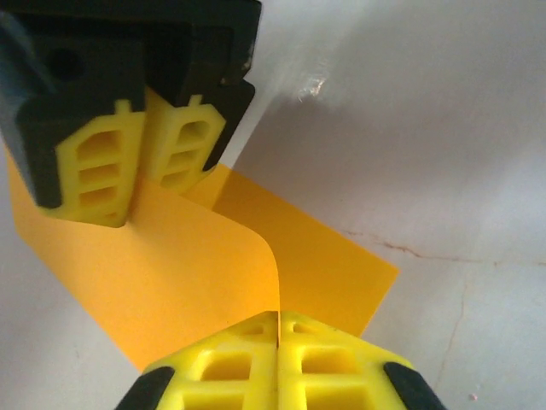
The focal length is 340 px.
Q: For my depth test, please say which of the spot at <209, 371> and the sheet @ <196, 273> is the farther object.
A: sheet @ <196, 273>
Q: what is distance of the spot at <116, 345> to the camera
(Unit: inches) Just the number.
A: 6.4
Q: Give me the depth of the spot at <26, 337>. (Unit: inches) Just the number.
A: 7.4
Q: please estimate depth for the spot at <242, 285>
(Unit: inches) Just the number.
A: 3.9
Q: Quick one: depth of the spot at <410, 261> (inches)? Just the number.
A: 4.8
